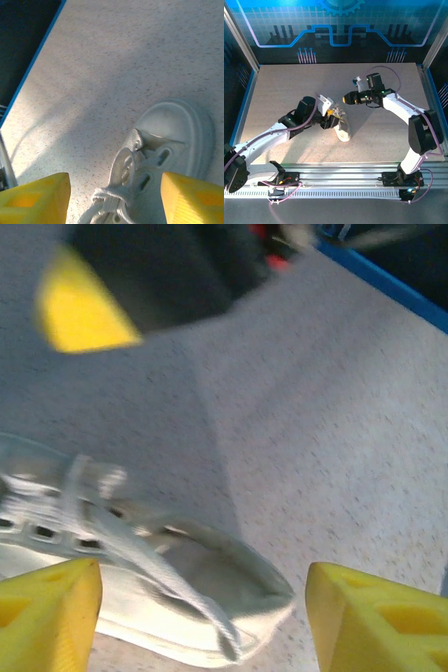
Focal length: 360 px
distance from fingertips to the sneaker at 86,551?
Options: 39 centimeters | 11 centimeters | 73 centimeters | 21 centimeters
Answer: 11 centimeters
